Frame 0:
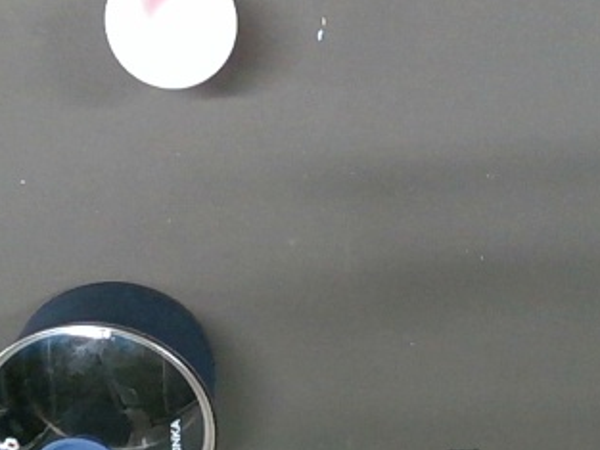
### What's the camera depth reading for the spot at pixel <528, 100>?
54 cm

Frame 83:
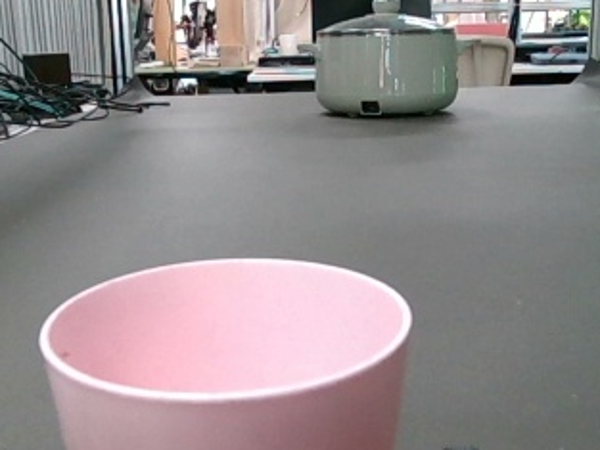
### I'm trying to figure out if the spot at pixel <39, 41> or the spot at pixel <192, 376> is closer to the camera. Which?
the spot at pixel <192, 376>

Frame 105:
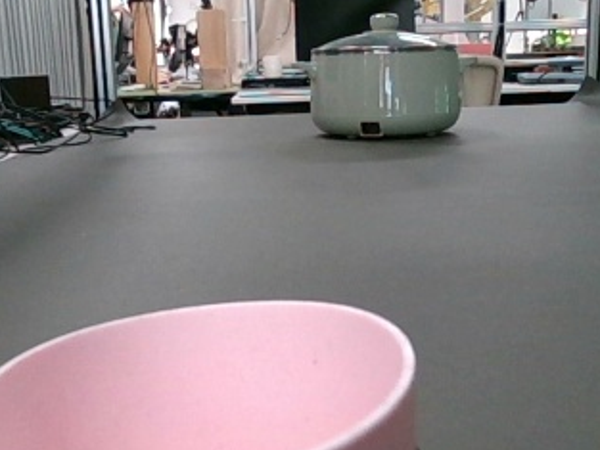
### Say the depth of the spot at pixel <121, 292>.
43 cm

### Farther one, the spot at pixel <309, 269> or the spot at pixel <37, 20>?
the spot at pixel <37, 20>

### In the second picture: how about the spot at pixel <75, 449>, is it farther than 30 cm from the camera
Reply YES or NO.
NO

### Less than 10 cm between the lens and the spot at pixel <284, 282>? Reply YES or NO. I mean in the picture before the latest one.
NO

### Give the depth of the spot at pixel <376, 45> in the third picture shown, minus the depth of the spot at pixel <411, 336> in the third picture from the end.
55 cm

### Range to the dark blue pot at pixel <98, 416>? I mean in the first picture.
51 cm

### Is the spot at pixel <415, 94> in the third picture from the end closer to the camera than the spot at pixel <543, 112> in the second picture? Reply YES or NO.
YES

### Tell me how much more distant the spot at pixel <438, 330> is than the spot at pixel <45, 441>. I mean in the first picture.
9 cm

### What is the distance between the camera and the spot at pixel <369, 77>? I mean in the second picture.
121 cm

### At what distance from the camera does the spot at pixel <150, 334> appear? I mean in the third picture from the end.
50 cm

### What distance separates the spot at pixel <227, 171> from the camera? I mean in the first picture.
54 cm

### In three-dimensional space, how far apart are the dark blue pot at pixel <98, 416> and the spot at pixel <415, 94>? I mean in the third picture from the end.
32 cm

